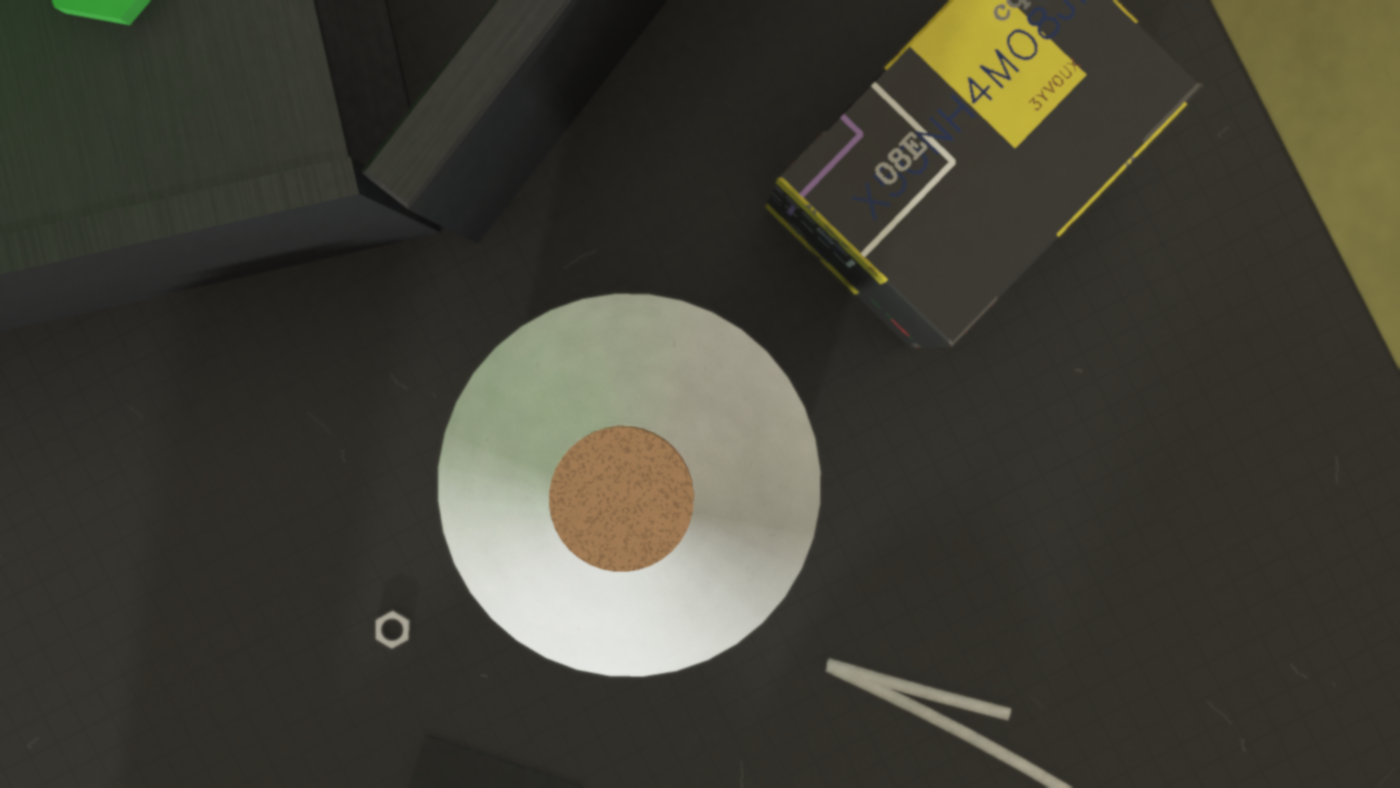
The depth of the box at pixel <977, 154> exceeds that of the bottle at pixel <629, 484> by 14.3 cm.
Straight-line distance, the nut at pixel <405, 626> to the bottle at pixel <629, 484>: 31.9 cm.
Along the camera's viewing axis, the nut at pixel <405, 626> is 99.9 cm out.
